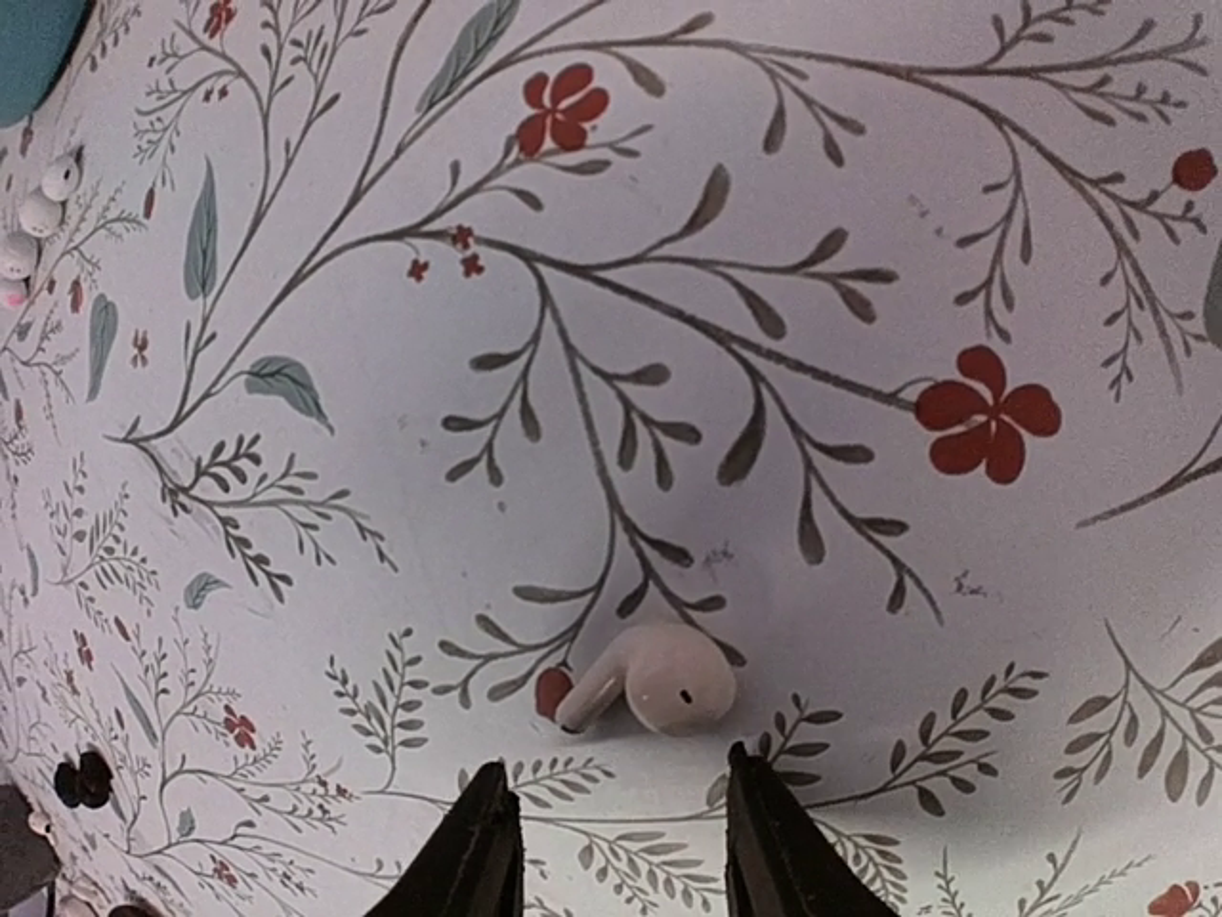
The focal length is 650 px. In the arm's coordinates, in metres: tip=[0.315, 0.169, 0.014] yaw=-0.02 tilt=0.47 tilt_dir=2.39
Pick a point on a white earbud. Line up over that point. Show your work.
White earbud: at (673, 677)
Spot straight below the gripper: (638, 761)
Error right in the picture ≈ 0.007 m
Error up in the picture ≈ 0.019 m
Picture right, in the arm's axes = (cos(yaw), sin(yaw)) = (cos(-0.02), sin(-0.02)) = (1.000, -0.020)
Picture up, in the arm's axes = (-sin(yaw), cos(yaw)) = (0.020, 1.000)
Move = error right · picture right + error up · picture up = 0.007 · (1.000, -0.020) + 0.019 · (0.020, 1.000) = (0.007, 0.019) m
Goal = tip + move = (0.315, 0.169) + (0.007, 0.019) = (0.322, 0.188) m
Distance to move = √(0.007² + 0.019²) = 0.02025 m
Lined up before the move (within 0.02 m)? 0.02025 ≥ 0.02, so no
